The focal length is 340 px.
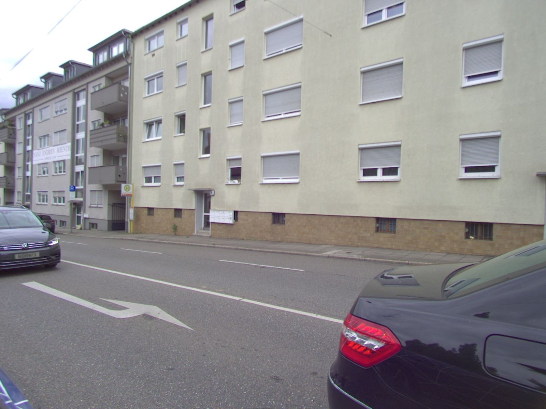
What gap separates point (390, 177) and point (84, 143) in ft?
83.2

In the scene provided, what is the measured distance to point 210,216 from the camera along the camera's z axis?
18.2 metres

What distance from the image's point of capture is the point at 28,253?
796 centimetres

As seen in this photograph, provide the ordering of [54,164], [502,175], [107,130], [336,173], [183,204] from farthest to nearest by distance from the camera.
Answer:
[54,164]
[107,130]
[183,204]
[336,173]
[502,175]

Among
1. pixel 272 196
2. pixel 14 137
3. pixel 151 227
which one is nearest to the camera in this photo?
pixel 272 196

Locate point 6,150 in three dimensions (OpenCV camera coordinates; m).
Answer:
(-33.05, -6.56, 41.39)

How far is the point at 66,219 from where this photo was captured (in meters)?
29.9

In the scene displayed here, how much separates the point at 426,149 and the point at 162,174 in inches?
601

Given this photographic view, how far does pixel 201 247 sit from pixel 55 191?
24.1m

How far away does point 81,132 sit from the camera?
2951 cm

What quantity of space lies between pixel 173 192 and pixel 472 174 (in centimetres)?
1553

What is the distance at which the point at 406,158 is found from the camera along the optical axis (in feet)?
39.8

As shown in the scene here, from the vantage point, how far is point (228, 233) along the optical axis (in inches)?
688

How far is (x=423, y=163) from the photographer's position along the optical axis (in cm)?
1181

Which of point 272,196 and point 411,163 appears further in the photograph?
point 272,196

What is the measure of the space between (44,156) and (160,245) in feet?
82.8

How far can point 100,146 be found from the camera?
24268 mm

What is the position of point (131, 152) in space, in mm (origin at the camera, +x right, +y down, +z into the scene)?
(-9790, -3517, 23255)

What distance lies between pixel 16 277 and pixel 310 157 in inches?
424

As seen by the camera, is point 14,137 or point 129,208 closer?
point 129,208

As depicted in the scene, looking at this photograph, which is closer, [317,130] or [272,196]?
[317,130]

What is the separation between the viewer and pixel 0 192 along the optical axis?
4230 centimetres

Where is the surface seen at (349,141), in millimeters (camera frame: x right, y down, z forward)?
(3010, -2389, 13472)
